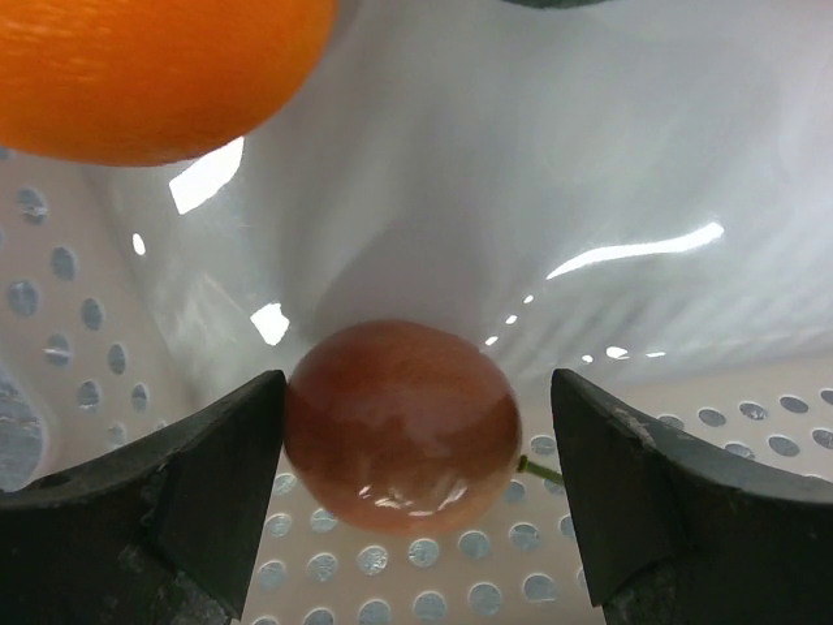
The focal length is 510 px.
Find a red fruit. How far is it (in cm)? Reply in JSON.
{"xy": [404, 430], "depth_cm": 12.0}
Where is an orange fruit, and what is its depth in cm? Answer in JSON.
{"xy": [111, 81], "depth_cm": 6.7}
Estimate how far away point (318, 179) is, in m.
0.14
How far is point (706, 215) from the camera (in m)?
0.15
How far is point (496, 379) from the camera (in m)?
0.14
